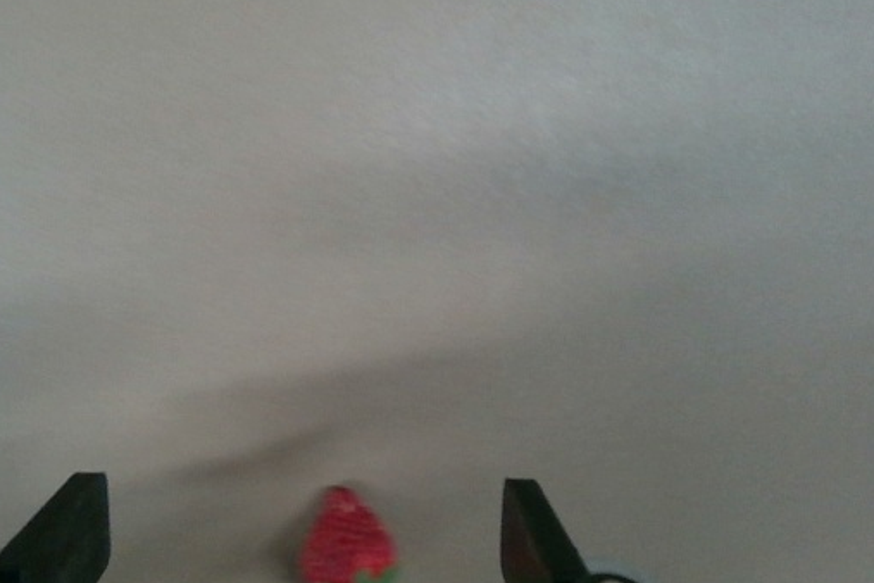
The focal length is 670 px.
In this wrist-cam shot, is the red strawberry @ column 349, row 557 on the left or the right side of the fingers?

Relative to the end effector, the red strawberry @ column 349, row 557 falls on the right.

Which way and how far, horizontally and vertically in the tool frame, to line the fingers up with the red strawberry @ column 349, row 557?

In the gripper's frame, pointing the fingers straight at the red strawberry @ column 349, row 557 calls for a shift of 1.0 cm right and 3.5 cm down.

